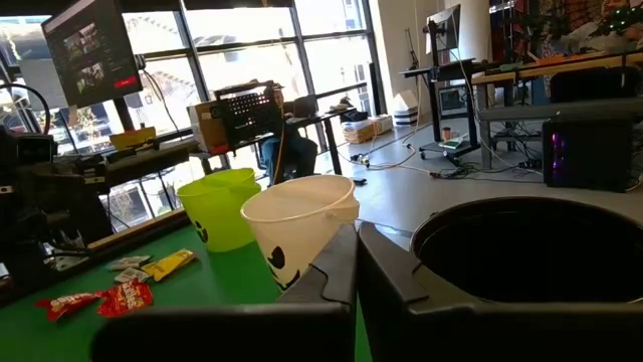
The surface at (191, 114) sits 249 centimeters from the camera.
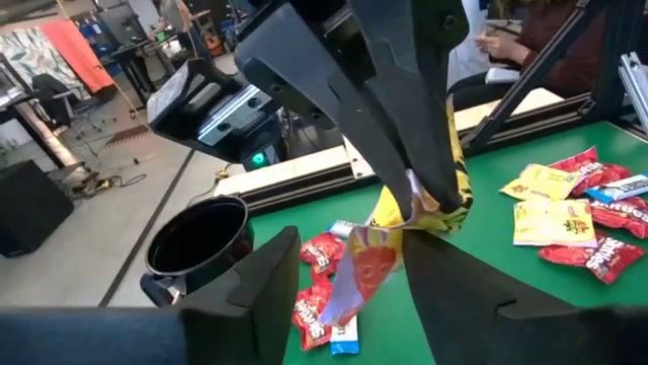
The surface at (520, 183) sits 49 centimeters from the camera.
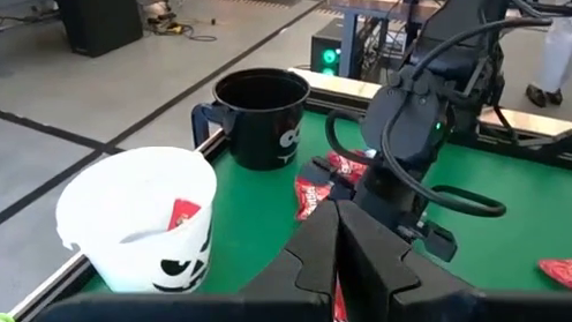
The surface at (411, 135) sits 30 centimeters from the camera.
